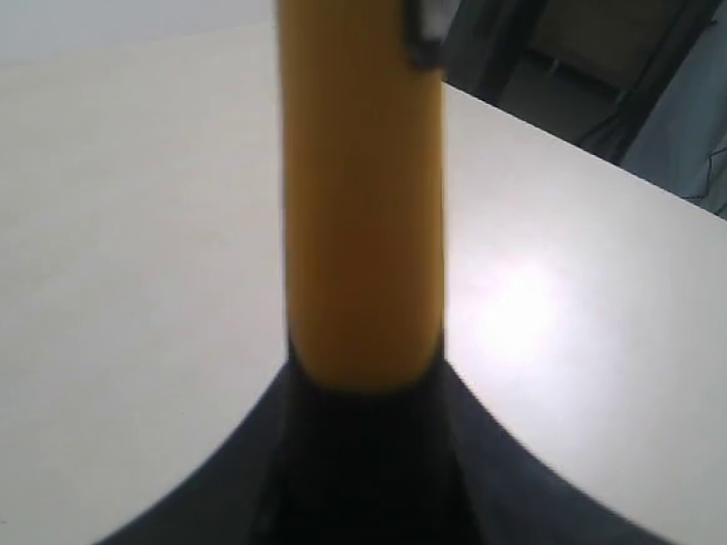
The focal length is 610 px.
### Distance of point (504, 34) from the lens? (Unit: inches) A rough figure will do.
82

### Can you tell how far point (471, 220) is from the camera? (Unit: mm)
500

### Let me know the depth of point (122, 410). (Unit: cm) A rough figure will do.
28

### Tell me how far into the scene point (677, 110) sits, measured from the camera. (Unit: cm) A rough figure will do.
173

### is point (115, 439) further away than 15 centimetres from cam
yes

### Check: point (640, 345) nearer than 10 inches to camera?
no

